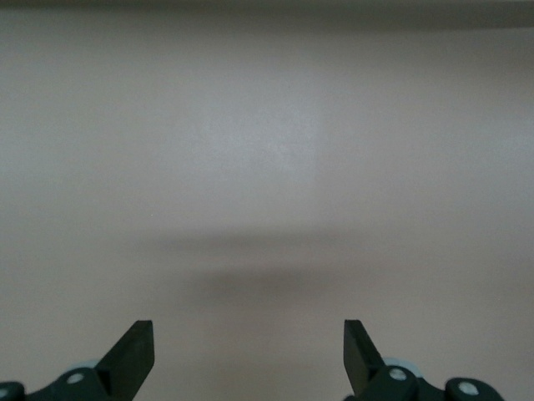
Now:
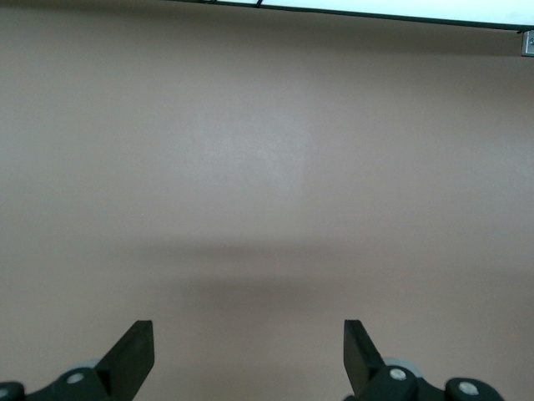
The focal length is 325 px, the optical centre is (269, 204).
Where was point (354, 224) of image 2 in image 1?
[370, 214]
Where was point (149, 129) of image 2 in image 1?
[154, 127]
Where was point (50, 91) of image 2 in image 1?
[50, 94]
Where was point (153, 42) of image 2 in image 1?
[152, 36]
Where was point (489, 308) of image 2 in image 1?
[516, 295]
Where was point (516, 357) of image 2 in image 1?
out of view
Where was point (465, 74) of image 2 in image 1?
[484, 49]
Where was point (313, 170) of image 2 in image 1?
[325, 161]
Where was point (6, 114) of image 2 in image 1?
[8, 121]
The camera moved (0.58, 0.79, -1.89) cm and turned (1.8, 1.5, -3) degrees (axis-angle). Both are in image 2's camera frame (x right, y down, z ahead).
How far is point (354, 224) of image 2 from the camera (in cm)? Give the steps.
Match in image 1: (370, 214)
Lens distortion: small
Corrected for the turn = (370, 214) rotated by (-1.8, -1.5, 3) degrees = (360, 229)
Shift in x = 360 - 354 = 6 px, too small to triangulate
Depth: about 56.9 cm
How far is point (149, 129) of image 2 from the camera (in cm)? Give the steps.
Match in image 1: (154, 127)
Lens distortion: small
Corrected for the turn = (154, 127) rotated by (-1.8, -1.5, 3) degrees = (149, 131)
Shift in y = 131 - 129 = 2 px, too small to triangulate
Depth: about 53.4 cm
